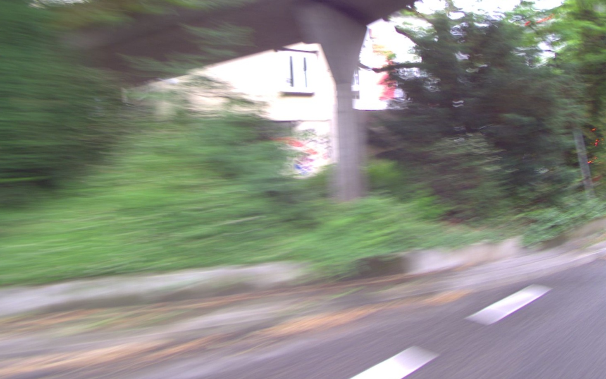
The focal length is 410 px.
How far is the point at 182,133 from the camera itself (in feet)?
19.7

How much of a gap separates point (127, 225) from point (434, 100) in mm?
6903

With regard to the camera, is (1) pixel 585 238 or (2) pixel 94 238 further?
(1) pixel 585 238

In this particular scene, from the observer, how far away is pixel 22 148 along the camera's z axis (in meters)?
4.46

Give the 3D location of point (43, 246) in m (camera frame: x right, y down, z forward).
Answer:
(-2.54, 0.53, 4.05)

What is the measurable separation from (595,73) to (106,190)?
13188 millimetres

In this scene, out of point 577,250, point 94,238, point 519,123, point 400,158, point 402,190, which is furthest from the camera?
point 400,158

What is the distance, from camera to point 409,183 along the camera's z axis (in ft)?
30.7

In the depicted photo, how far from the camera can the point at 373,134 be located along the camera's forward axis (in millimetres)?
9591

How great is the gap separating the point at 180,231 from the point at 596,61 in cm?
1070

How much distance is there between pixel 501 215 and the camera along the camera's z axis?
8039mm

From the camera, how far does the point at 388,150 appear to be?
391 inches

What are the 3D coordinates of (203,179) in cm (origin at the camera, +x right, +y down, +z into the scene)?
(-121, -11, 501)

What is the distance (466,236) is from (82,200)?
5.38 m

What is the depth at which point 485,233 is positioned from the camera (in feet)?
21.4

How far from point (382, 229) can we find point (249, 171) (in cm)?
195

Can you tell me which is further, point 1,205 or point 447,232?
point 447,232

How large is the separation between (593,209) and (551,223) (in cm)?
316

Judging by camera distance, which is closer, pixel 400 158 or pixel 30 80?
pixel 30 80

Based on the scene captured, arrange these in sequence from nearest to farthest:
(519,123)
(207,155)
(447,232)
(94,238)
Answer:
(94,238), (207,155), (447,232), (519,123)

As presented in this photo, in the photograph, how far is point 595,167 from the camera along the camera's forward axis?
10.5 m

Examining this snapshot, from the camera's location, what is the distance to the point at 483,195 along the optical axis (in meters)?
7.78

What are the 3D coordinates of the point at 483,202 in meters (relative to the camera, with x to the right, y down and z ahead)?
(3.46, 0.24, 7.84)
